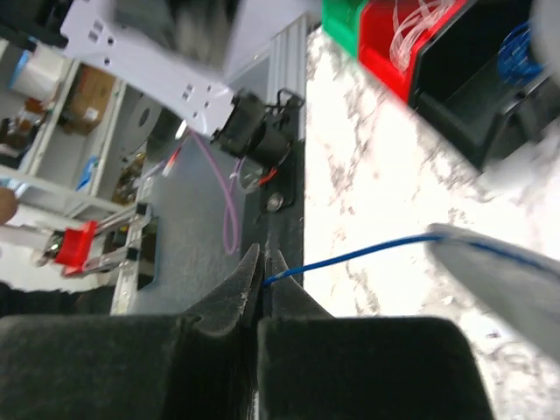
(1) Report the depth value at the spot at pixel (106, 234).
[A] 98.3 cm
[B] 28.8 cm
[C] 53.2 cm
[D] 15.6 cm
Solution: [A]
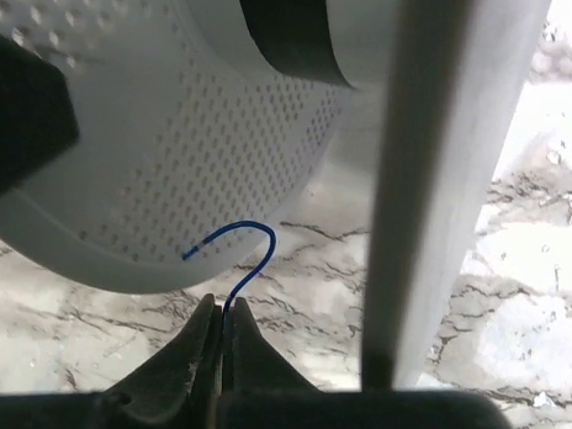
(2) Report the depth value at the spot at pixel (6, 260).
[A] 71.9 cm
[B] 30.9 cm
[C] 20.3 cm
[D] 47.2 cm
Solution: [C]
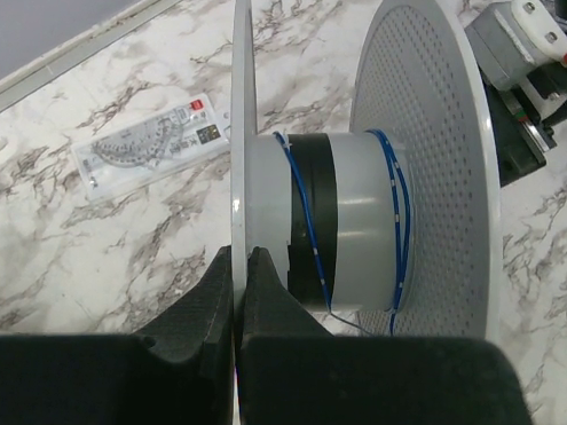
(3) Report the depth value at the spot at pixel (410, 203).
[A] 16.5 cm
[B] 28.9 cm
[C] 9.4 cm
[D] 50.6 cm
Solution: [A]
